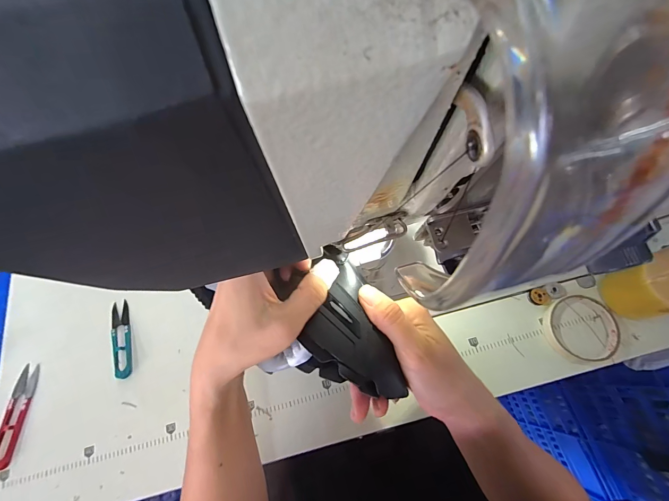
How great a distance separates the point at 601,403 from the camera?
0.623 meters

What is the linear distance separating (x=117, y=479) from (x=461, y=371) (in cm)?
42.0

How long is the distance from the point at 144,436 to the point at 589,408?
0.807 meters

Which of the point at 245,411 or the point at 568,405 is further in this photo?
the point at 568,405

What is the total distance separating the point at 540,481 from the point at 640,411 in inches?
17.18

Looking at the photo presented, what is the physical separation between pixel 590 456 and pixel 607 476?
3.9 cm

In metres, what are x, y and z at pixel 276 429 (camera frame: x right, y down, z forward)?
(-0.070, 0.220, 0.400)

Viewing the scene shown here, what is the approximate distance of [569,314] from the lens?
1.398 feet

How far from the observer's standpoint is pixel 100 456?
0.399m

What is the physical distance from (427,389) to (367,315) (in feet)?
0.216

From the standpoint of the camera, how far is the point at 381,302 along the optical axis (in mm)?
244

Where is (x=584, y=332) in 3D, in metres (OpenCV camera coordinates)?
(0.324, 0.107, 0.417)

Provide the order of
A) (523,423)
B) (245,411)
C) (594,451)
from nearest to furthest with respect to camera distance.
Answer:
(245,411) → (594,451) → (523,423)

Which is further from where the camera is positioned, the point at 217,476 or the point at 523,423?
the point at 523,423

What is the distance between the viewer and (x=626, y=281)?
439mm

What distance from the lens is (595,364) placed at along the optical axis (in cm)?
39.5

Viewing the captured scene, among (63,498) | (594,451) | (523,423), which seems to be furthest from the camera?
(523,423)

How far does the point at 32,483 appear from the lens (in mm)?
395

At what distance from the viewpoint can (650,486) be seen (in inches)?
22.19

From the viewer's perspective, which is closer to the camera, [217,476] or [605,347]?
[217,476]

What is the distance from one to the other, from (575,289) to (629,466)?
44.2 centimetres

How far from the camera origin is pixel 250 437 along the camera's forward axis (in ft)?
0.959

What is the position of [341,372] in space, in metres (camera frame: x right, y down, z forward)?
(0.005, 0.084, 0.221)
